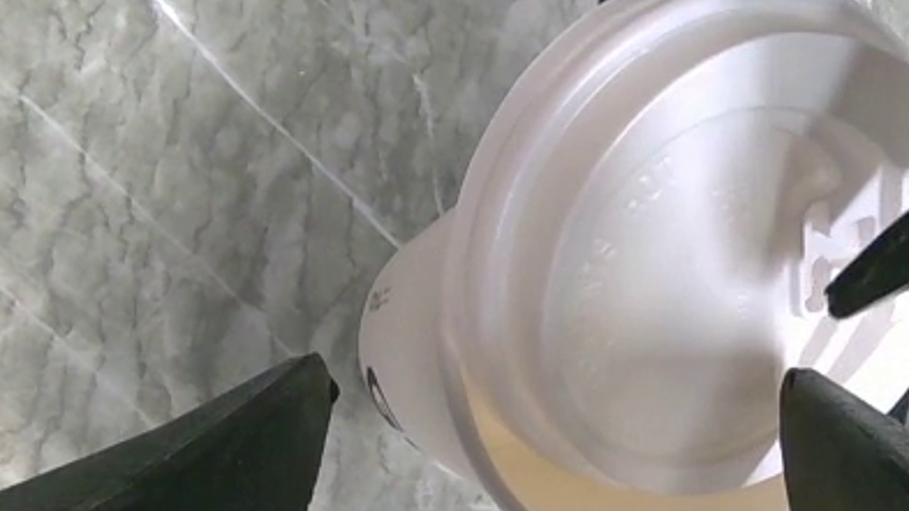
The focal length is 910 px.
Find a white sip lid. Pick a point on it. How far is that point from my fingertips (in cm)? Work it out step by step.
Where the fingertips would meet: at (550, 386), depth ~ 14.9 cm
White sip lid: at (720, 132), depth ~ 12.5 cm
Forward = object depth - fingertip depth = 12.5 - 14.9 = -2.4 cm
Right of the fingertips ~ 2.4 cm
Down from the fingertips ~ -3.8 cm
Straight-line distance = sqrt(forward**2 + right**2 + down**2) = sqrt((-2.4)**2 + 2.4**2 + (-3.8)**2) = 5.1 cm
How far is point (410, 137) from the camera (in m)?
0.255
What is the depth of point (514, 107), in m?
0.119
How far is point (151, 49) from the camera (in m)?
0.225
